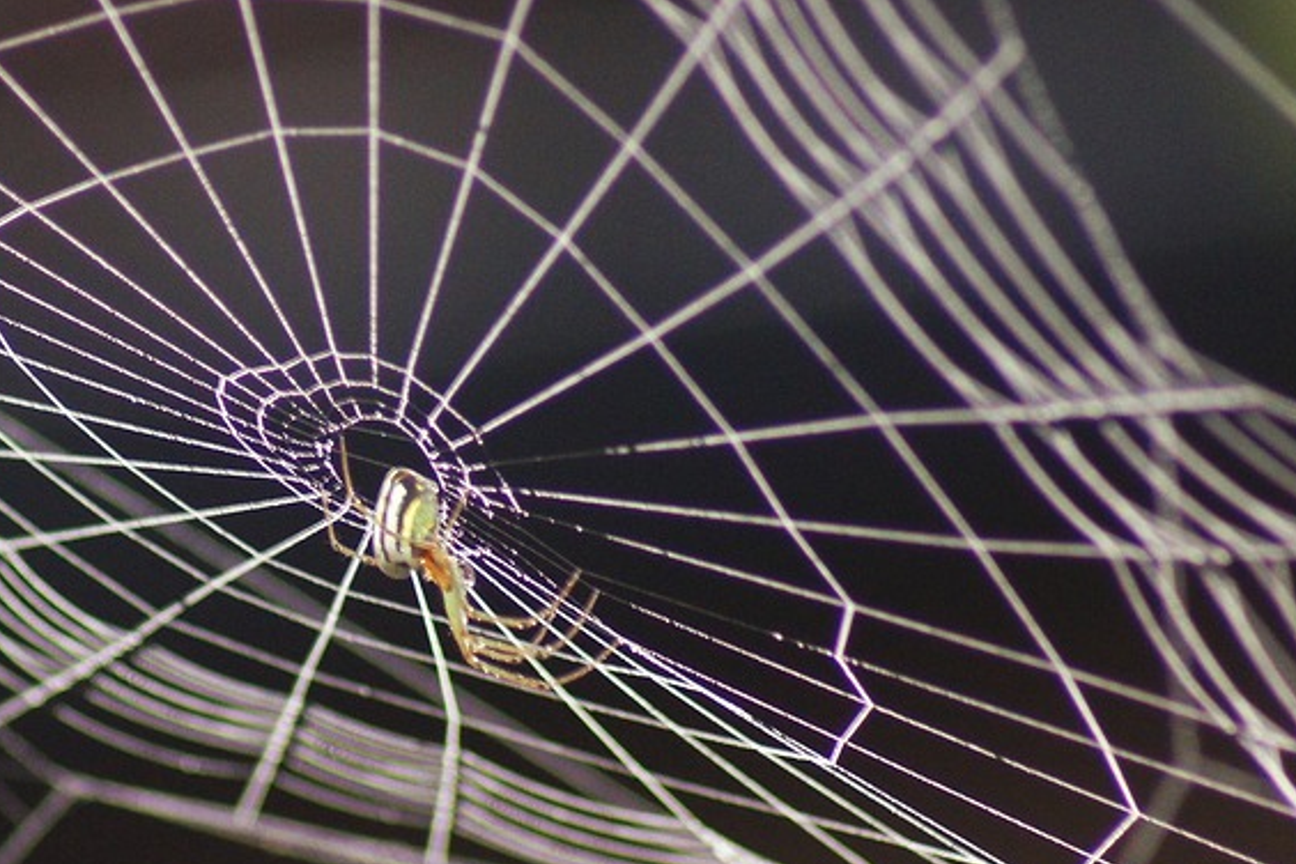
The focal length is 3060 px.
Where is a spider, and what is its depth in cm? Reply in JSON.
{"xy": [430, 554], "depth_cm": 13.6}
